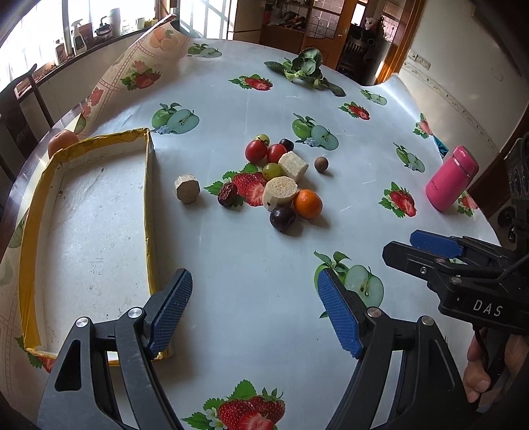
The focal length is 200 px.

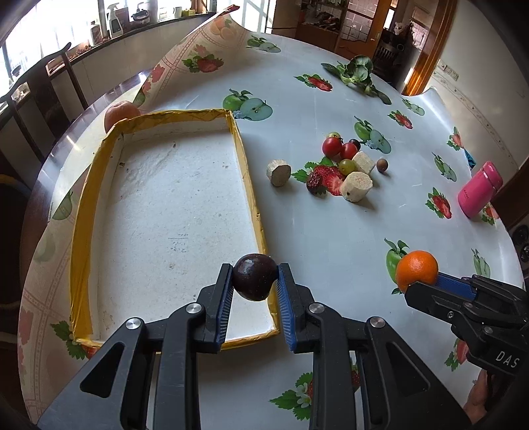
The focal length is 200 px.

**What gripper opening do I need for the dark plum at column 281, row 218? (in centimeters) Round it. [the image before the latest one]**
3

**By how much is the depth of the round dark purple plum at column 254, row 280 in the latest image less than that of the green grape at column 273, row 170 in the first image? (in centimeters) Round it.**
15

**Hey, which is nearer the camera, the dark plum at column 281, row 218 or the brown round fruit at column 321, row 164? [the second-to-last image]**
dark plum

